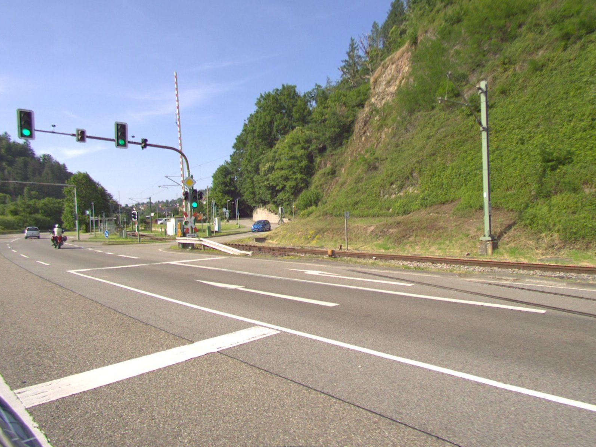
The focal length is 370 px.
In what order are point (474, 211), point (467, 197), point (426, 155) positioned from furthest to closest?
point (426, 155)
point (467, 197)
point (474, 211)

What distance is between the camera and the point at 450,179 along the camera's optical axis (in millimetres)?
24677

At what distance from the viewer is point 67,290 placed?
10.2m

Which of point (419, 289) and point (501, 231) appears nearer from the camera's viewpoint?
point (419, 289)

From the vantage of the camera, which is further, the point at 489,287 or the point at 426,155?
the point at 426,155

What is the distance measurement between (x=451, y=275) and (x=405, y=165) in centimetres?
1916

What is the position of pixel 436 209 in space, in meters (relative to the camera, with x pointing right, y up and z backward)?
(8.89, 0.88, -23.93)

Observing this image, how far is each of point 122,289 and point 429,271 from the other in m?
10.2

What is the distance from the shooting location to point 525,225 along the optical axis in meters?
17.1

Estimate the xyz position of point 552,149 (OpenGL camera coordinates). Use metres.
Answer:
(13.75, 3.90, -20.19)

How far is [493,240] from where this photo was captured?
17181 mm

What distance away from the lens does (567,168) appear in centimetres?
1837

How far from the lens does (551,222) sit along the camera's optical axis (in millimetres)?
16468

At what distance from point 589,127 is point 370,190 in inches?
581

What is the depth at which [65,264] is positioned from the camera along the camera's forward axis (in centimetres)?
1880

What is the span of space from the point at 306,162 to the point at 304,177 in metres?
4.44

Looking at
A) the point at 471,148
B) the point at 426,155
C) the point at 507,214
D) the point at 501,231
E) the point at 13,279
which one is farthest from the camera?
the point at 426,155

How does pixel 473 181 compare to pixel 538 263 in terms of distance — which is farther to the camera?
pixel 473 181

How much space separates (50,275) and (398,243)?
17.1m

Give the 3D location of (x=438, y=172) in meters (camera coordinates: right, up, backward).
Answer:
(9.82, 3.44, -25.98)

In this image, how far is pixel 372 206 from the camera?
1174 inches

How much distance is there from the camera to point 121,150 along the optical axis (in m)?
20.0

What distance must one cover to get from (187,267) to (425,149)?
20.6m
